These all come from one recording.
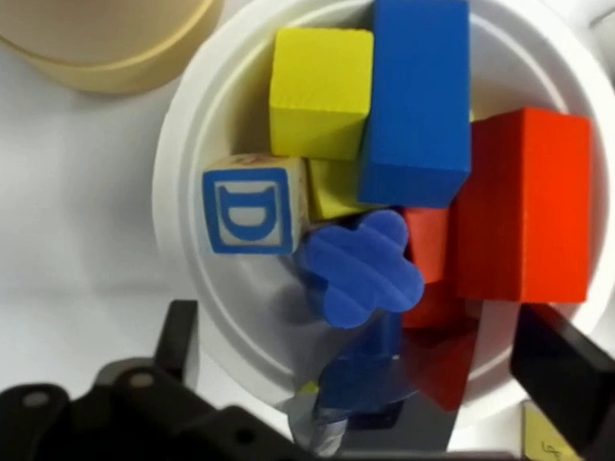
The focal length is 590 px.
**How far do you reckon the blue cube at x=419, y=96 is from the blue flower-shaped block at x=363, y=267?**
2.1 inches

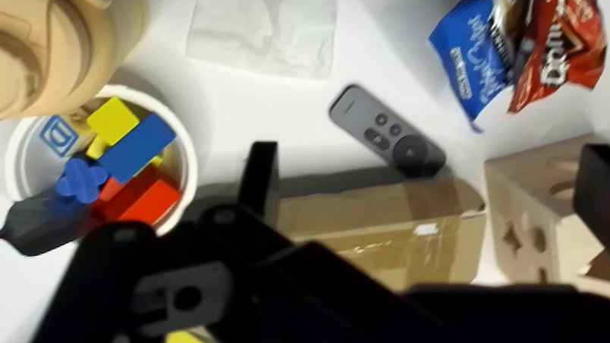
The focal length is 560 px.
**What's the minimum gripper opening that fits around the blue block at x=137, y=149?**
1.2 inches

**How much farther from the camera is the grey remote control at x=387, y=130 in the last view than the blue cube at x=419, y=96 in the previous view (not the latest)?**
15.9 inches

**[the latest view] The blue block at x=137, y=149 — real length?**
2.4 inches

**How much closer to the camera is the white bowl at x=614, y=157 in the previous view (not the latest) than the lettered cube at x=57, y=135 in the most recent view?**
11.0 inches

